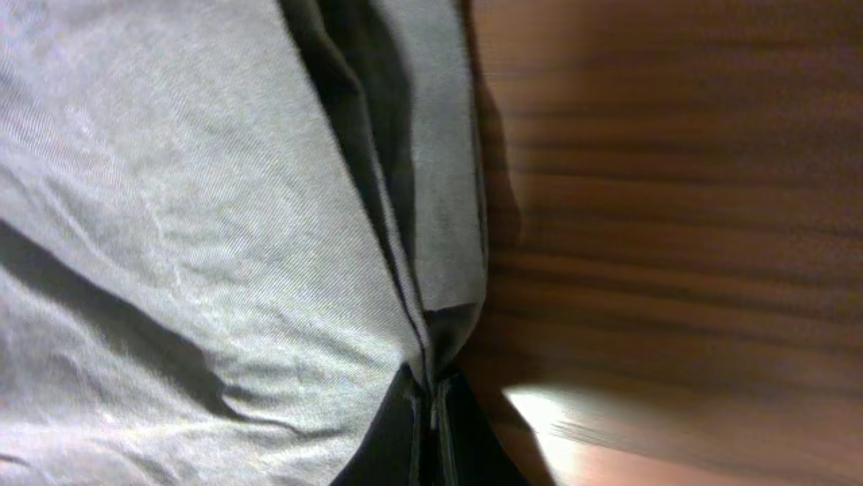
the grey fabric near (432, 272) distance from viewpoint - 0.091 metres
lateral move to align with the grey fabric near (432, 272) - 0.001 metres to the right
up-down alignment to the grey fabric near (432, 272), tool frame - 0.028 metres up
